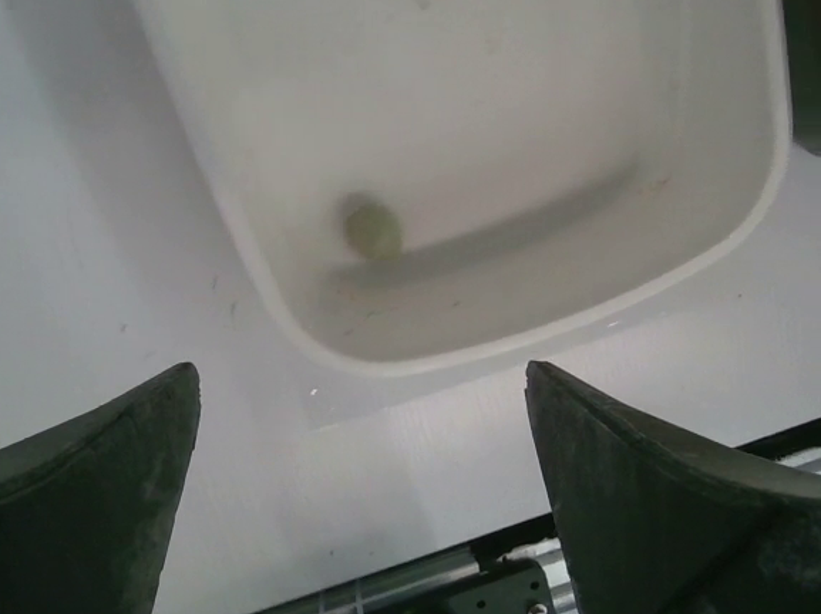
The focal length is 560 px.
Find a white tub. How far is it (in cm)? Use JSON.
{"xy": [569, 128], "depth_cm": 33.6}
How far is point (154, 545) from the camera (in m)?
0.116
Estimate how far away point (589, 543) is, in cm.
10.8
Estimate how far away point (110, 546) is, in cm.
9.7
